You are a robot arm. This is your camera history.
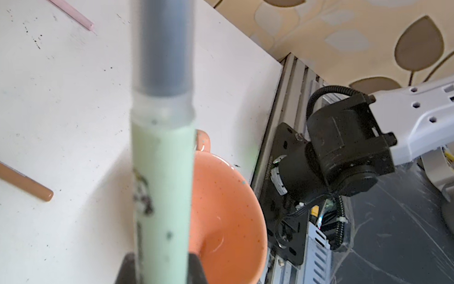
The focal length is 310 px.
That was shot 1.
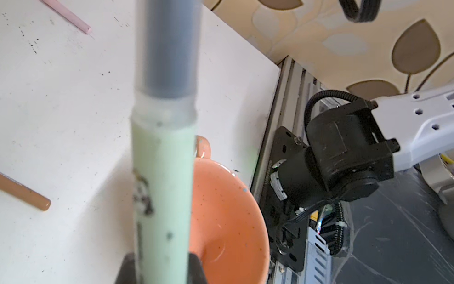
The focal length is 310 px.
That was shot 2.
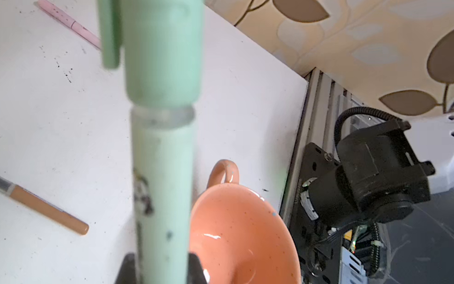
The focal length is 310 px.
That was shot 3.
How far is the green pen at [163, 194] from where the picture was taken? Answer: 6cm.
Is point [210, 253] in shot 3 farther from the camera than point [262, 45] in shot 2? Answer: No.
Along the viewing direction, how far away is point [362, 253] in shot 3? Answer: 49cm.
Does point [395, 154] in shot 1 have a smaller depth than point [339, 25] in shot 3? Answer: Yes.
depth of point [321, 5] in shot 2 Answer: 61cm.
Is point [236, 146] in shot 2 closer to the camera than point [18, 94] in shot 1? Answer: No.
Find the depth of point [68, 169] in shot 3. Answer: 31cm.
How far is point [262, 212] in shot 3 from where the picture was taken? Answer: 34cm.
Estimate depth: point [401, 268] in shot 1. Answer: 54cm.
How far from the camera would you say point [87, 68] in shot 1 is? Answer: 35cm.
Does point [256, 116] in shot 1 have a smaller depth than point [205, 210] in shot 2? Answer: No.
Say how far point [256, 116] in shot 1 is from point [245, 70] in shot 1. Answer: 9cm.
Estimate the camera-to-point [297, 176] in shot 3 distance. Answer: 50cm.
